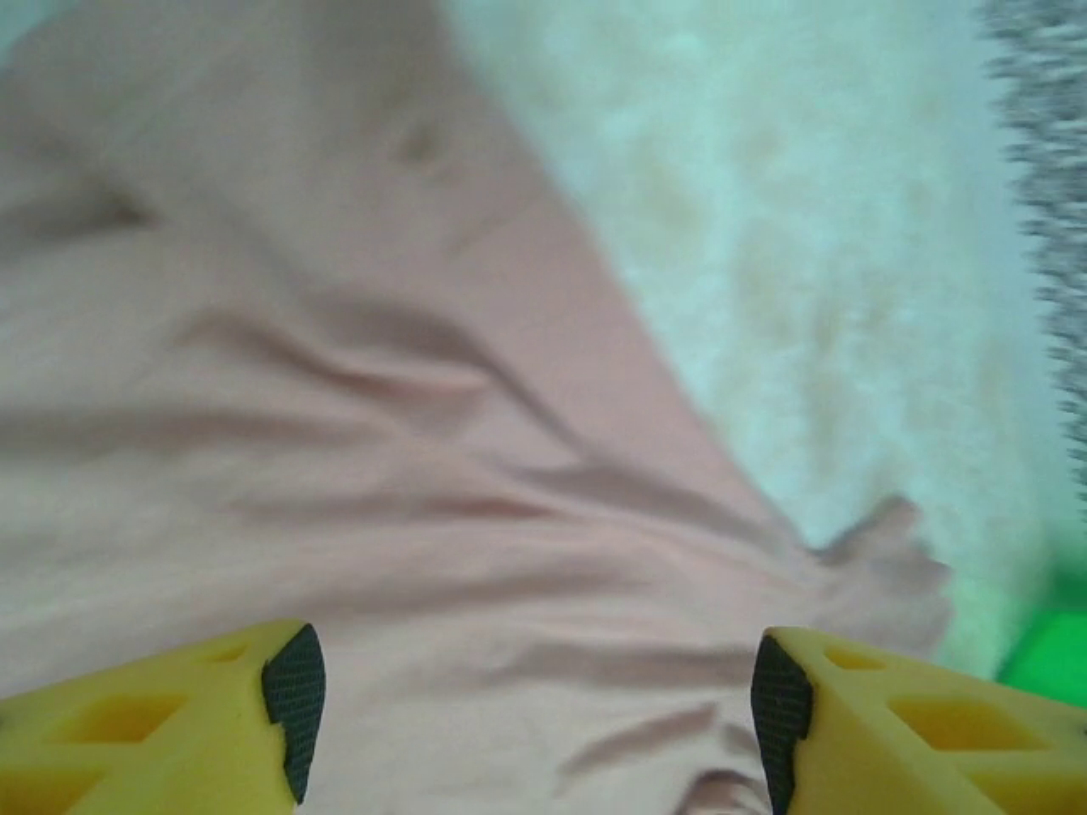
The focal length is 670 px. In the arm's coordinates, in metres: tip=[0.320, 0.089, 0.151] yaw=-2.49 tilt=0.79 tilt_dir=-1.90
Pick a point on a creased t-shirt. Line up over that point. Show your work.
Creased t-shirt: pixel (342, 427)
Going straight down, the gripper lands at: (245, 510)
Offset right in the picture ≈ 0.030 m
Offset up in the picture ≈ 0.024 m
Picture right, in the arm's axes = (cos(yaw), sin(yaw)) = (cos(-2.49), sin(-2.49)) = (-0.795, -0.606)
Picture up, in the arm's axes = (-sin(yaw), cos(yaw)) = (0.606, -0.795)
Move = offset right * picture right + offset up * picture up = 0.030 * (-0.795, -0.606) + 0.024 * (0.606, -0.795) = (-0.009, -0.037) m
Goal = tip + move = (0.320, 0.089) + (-0.009, -0.037) = (0.311, 0.052) m
Distance to move = sqrt((-0.009)^2 + (-0.037)^2) = 0.038 m
Lined up before moving (within 0.02 m)? 0.038 >= 0.02, so no
